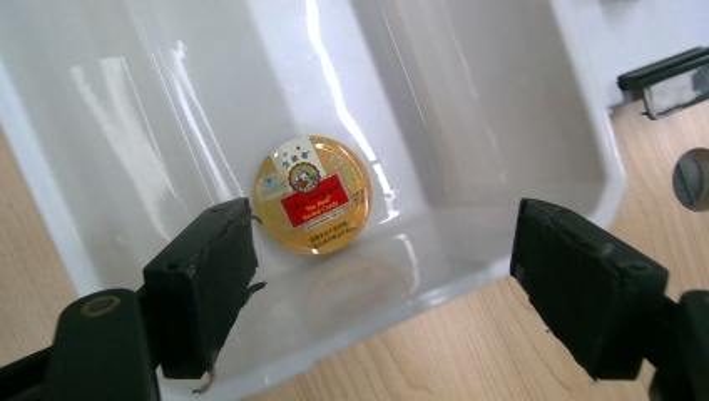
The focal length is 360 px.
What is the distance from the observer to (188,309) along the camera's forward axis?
68 mm

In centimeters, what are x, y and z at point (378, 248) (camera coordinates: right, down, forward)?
(1.5, 2.9, 22.1)

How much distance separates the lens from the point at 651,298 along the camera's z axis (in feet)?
0.21

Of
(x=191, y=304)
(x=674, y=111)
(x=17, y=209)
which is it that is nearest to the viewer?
(x=191, y=304)

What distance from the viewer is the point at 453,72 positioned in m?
0.23

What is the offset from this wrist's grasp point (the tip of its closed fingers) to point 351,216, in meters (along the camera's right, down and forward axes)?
(-0.010, 0.003, 0.110)

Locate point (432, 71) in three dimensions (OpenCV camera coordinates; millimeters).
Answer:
(52, -86, 240)

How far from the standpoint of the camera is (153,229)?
0.21 m

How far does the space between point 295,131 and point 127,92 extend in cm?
10.2

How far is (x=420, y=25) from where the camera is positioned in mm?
235

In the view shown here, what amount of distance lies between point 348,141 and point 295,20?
0.271ft

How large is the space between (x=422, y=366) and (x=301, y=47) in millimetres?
226

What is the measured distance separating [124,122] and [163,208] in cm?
5.6

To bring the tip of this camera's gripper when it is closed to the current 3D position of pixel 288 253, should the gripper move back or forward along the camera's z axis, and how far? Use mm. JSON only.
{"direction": "forward", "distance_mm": 116}

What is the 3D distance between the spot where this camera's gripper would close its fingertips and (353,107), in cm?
14.0

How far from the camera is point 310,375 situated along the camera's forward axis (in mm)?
237

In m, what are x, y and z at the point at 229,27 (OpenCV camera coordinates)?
(-0.077, -0.107, 0.224)

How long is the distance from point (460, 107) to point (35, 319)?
287 millimetres

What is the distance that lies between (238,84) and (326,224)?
0.10 m

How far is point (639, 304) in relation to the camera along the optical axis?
0.213 feet

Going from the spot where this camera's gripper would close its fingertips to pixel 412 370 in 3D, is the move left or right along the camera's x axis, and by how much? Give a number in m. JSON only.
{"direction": "right", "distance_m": 0.031}

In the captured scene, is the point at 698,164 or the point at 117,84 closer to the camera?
the point at 117,84

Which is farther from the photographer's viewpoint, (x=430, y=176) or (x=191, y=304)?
(x=430, y=176)

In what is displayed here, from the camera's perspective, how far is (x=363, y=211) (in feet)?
0.73

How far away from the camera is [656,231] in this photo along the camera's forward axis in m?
0.27

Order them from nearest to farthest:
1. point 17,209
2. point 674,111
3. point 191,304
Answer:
point 191,304 → point 17,209 → point 674,111
